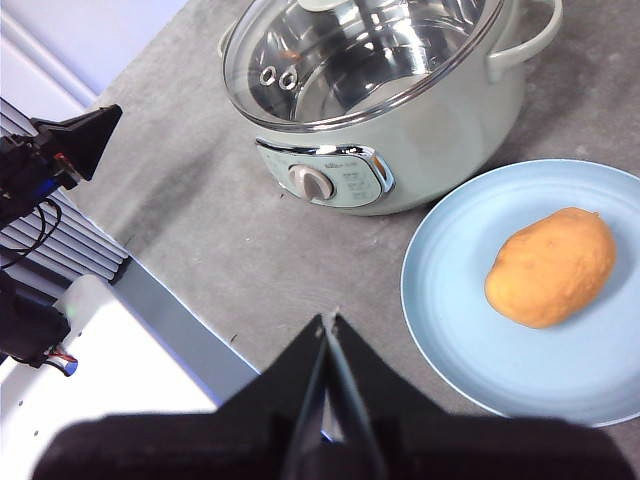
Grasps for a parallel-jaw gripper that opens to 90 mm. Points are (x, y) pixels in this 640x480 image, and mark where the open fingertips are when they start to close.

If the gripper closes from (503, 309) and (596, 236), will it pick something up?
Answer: No

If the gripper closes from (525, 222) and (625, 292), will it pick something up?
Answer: Yes

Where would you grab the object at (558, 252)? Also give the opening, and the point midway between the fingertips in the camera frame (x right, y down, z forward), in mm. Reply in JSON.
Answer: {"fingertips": [[498, 243], [608, 307]], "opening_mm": 81, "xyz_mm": [152, 24, 311]}

